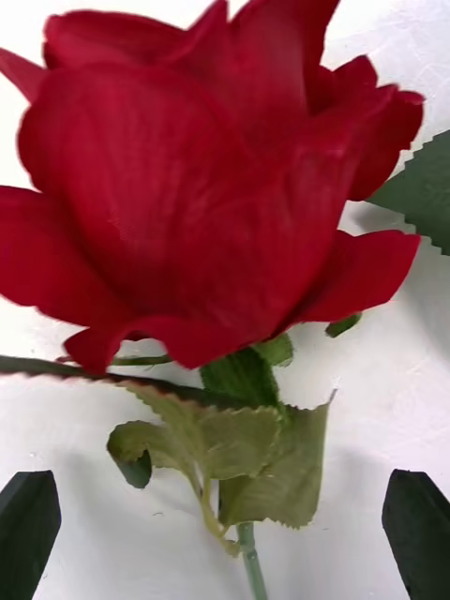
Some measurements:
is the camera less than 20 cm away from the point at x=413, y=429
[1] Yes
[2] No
1
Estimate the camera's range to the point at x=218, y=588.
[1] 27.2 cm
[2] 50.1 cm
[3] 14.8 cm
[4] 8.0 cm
3
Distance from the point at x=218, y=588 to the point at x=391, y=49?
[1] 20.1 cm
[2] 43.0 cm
1
